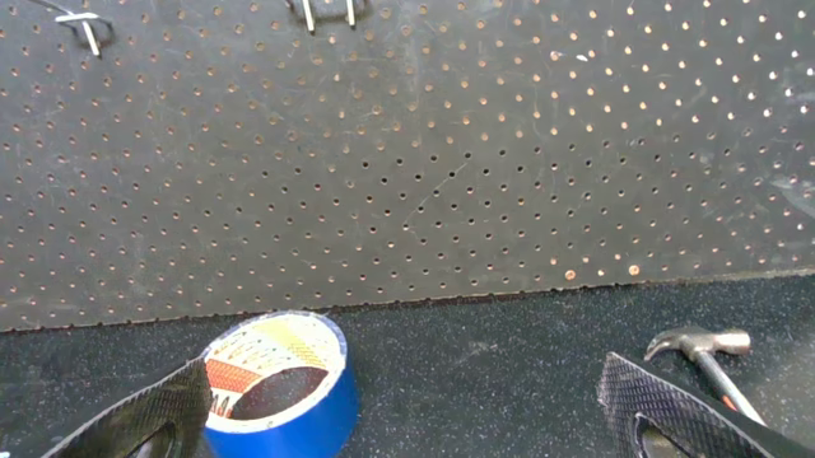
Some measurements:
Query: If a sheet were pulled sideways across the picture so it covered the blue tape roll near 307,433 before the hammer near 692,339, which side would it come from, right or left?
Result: left
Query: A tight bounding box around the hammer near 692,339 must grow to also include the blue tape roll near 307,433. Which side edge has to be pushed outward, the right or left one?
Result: left
